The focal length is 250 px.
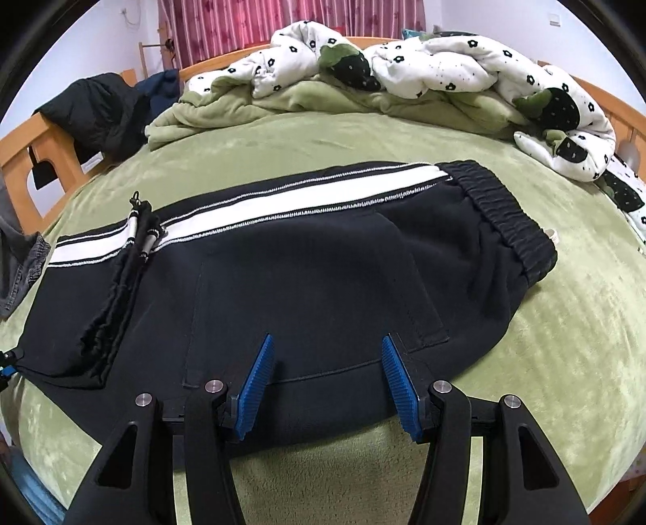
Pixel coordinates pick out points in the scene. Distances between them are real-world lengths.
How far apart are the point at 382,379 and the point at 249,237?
0.152 m

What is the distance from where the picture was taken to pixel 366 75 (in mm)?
475

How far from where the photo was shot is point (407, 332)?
148 mm

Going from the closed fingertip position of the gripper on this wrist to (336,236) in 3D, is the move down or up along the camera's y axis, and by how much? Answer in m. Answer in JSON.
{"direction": "up", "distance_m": 0.066}

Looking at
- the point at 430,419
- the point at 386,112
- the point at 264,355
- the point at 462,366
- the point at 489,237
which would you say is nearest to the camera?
the point at 430,419

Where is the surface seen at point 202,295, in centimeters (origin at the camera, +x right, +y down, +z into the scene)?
(-9.8, 1.5, 17.7)

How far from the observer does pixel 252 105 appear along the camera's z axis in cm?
56.7

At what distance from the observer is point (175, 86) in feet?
2.087

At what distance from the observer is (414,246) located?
0.595 ft

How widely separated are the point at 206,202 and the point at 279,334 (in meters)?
0.199

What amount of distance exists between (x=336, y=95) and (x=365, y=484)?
28.54 inches

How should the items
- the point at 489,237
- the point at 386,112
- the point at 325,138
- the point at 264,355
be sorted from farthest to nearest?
the point at 386,112
the point at 325,138
the point at 489,237
the point at 264,355

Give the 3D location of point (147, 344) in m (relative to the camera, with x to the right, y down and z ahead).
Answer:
(-0.142, 0.054, 0.153)

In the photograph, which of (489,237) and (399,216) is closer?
(489,237)

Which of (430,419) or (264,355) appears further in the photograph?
(264,355)

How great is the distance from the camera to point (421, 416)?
66 millimetres

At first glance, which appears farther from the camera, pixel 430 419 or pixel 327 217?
pixel 327 217

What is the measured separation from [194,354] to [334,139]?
1.323 feet

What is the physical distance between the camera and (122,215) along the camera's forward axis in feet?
1.045

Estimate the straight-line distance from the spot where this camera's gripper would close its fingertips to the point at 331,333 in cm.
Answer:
2.3

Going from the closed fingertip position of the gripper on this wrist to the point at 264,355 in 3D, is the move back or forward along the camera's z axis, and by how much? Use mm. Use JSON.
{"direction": "back", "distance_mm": 25}

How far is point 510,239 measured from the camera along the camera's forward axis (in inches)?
5.92

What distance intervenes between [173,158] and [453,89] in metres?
0.682

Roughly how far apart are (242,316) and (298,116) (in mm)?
577

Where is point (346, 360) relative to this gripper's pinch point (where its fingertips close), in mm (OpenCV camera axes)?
(10, 13, 10)

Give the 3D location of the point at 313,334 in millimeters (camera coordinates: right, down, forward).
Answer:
(-9, 37, 152)

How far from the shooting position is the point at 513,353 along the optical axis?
0.137 meters
